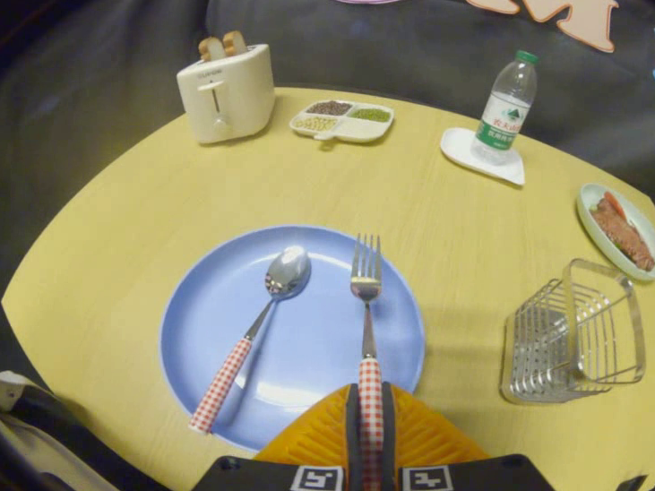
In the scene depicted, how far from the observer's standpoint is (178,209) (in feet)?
1.16

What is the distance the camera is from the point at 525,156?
1.382ft

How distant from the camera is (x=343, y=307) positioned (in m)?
0.24

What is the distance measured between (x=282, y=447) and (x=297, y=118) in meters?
0.50

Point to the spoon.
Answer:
(253, 333)

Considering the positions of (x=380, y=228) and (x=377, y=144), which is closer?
(x=380, y=228)

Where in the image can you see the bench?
[109,208]

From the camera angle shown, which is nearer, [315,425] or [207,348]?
[315,425]

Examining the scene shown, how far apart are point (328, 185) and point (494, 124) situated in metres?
0.26

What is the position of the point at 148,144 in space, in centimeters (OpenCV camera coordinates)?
(-37.7, -24.4, 48.6)

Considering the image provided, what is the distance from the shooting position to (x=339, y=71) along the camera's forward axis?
60.5 cm

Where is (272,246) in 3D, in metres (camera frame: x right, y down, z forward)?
(-0.052, 0.001, 0.278)

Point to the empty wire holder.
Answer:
[573,333]

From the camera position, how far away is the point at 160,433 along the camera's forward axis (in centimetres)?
17.7

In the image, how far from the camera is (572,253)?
11.15 inches

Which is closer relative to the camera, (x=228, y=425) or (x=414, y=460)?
(x=414, y=460)

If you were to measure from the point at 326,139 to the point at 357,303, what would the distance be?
11.46 inches

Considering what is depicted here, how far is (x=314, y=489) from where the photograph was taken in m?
0.05

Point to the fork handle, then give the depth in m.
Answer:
(369, 387), 0.129 m

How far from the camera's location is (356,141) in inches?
16.39

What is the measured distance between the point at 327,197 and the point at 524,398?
0.32 meters

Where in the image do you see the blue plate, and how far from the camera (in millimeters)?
(217, 297), 250 millimeters
